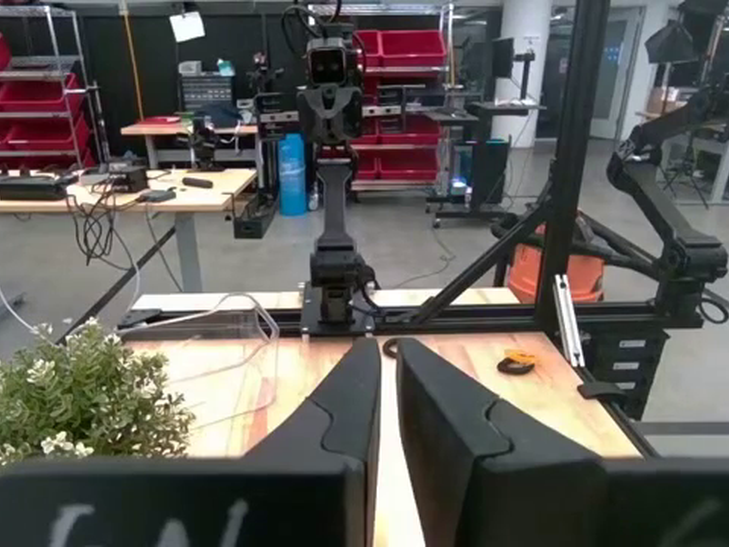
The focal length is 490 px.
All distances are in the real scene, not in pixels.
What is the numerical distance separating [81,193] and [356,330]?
176.2cm

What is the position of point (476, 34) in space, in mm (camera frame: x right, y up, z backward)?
(978, 2102, -4366)

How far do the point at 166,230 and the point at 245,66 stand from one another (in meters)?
1.791

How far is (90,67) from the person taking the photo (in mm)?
4286

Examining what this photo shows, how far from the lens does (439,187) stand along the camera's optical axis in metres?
4.427

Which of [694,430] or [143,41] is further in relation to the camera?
[143,41]

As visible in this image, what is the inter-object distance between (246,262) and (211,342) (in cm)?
260.6

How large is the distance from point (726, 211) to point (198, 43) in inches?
200.90

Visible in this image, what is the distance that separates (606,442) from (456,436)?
25.47 inches

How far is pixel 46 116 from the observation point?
4.251 m

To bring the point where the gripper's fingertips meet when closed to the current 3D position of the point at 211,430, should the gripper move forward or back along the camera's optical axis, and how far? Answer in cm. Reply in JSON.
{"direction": "forward", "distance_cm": 51.1}

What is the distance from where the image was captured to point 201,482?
35 mm

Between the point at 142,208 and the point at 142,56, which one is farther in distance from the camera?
the point at 142,56

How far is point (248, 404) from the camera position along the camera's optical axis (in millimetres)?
672

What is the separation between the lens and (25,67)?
4145mm

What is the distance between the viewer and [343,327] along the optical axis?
33.05 inches

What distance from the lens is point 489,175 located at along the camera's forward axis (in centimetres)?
407.4

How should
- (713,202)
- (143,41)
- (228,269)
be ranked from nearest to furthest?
(228,269) < (143,41) < (713,202)

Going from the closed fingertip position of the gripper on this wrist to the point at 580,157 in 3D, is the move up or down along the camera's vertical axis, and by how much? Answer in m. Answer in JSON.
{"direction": "up", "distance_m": 0.195}

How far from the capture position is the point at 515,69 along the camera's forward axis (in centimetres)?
395.5

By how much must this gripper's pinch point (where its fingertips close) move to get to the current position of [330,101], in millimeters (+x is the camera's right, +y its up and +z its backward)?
(-46, 224, -473)

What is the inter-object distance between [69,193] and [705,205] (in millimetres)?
5264

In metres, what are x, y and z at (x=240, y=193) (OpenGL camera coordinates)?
(-0.565, 0.362, -2.223)

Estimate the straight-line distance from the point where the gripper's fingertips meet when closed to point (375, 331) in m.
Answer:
0.743

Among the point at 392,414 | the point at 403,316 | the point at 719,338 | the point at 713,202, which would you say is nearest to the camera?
the point at 392,414

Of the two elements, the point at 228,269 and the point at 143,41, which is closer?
the point at 228,269

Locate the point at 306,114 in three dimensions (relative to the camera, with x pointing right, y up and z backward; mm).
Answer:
(-69, 186, -575)
